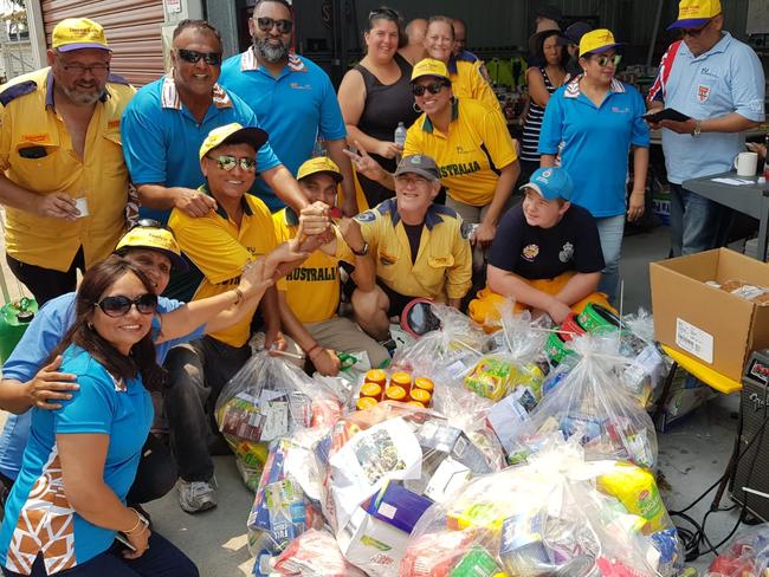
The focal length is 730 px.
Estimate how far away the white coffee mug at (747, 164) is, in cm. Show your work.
Endpoints: (746, 151), (746, 177)
Physical size ≈ 14.2 cm
Size in the image = 177 - 151 = 26 px
Distance = focal length · physical size / size in the image = 730 · 14.2 / 26 = 398.7 cm
